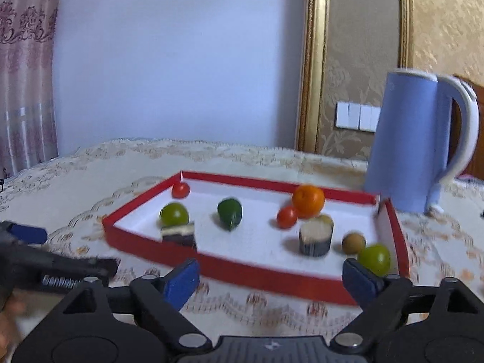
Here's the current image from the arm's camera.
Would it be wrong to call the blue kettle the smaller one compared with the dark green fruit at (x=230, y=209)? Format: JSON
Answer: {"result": "yes"}
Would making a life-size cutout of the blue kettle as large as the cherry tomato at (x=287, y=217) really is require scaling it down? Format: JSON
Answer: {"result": "yes"}
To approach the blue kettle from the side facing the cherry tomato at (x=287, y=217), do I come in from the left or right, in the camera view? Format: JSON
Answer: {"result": "left"}
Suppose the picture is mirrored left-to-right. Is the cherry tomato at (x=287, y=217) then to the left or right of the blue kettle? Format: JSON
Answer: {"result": "right"}
